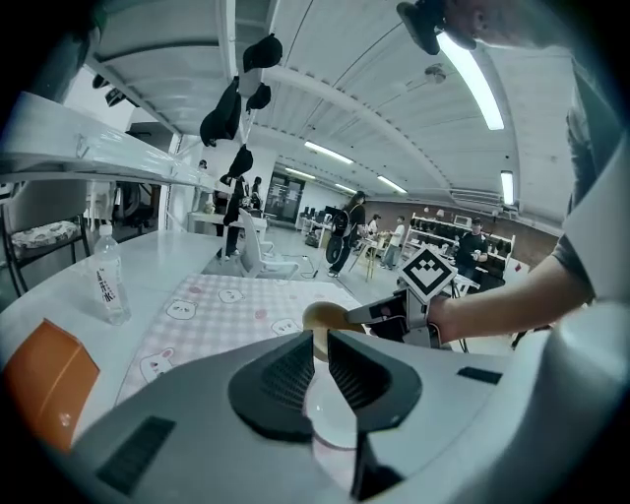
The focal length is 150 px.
nearer the camera? pixel (311, 339) or pixel (362, 139) Pixel (311, 339).
Please tell me the depth of pixel (321, 240) as seen from the camera. Roughly is fine. 16 ft.
Which has the larger distance to the camera, pixel (432, 196) or pixel (278, 287)? Pixel (432, 196).
How far does the camera sit from pixel (348, 157)? Roughly is fine. 12 ft.
